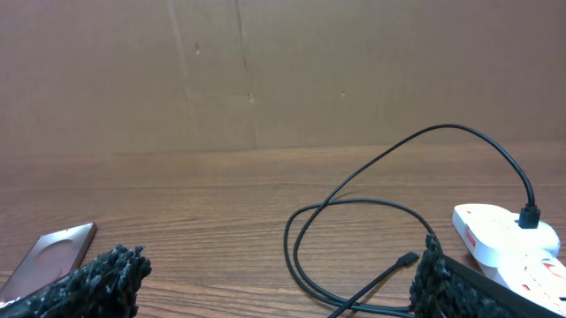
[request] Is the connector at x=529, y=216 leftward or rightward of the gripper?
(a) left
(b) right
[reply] b
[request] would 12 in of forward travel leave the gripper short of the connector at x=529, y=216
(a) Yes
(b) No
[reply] b
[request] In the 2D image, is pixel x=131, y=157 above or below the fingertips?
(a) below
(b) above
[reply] b
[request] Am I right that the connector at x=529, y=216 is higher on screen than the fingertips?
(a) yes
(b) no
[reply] a
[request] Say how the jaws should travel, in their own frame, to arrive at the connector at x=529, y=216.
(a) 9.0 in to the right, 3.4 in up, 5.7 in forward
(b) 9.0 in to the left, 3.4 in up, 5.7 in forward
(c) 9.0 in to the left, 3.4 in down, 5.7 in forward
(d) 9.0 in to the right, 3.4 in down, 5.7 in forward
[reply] d
